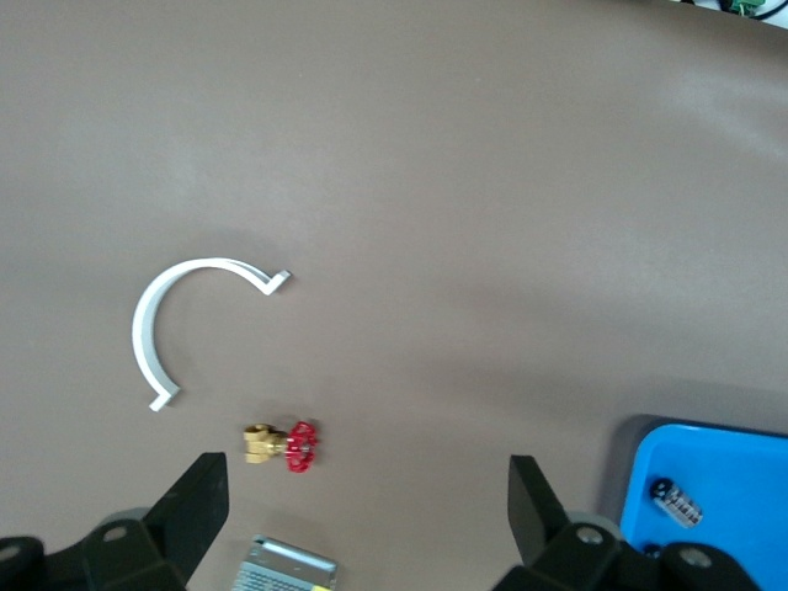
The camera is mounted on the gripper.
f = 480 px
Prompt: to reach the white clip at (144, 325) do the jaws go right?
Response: no

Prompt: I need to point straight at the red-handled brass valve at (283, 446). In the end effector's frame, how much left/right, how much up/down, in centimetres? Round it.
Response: 11 cm to the left, 12 cm down

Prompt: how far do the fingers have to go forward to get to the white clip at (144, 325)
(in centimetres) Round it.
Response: 33 cm

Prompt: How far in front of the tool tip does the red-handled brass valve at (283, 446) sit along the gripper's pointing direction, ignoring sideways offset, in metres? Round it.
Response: 0.33 m

